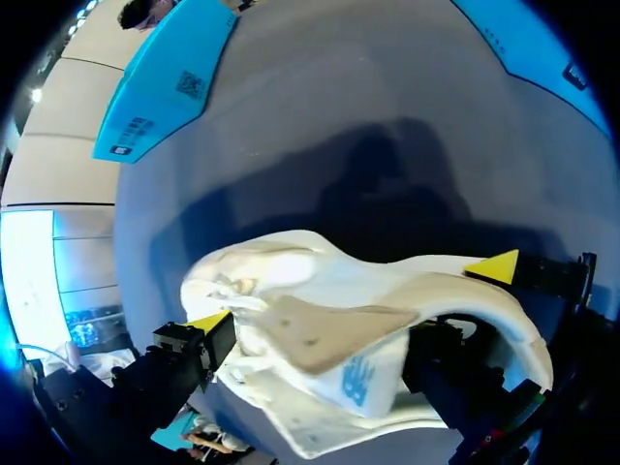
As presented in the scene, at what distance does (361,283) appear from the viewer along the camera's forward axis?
0.283 feet

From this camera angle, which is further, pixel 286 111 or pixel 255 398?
pixel 286 111

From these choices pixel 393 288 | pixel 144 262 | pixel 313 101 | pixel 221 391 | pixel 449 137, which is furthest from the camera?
pixel 144 262

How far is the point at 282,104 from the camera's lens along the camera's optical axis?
7.23 inches

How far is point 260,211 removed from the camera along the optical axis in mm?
198

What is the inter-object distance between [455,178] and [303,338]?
0.503ft

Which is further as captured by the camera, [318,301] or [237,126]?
[237,126]

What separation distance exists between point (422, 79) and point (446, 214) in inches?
5.03

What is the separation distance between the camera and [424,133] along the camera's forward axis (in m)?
0.132

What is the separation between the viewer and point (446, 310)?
0.064 m

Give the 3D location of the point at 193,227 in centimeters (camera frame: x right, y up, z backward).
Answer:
(-15.6, 1.3, -24.7)

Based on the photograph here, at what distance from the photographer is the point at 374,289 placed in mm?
80

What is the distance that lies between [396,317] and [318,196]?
12.8cm

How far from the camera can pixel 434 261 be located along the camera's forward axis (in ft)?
0.402

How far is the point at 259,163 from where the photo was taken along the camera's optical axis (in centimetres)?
19.7

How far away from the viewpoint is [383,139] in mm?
147

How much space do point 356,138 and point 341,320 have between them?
146 mm

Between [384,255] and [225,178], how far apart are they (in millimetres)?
188

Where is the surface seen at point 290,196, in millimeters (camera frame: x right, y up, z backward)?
(-17, 37, -184)

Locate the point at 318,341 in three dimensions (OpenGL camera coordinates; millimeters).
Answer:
(3, -36, -63)

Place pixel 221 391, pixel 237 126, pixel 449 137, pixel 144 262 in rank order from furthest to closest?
pixel 144 262
pixel 221 391
pixel 237 126
pixel 449 137

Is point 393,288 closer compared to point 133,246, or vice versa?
point 393,288

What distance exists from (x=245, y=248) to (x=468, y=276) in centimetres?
15.3
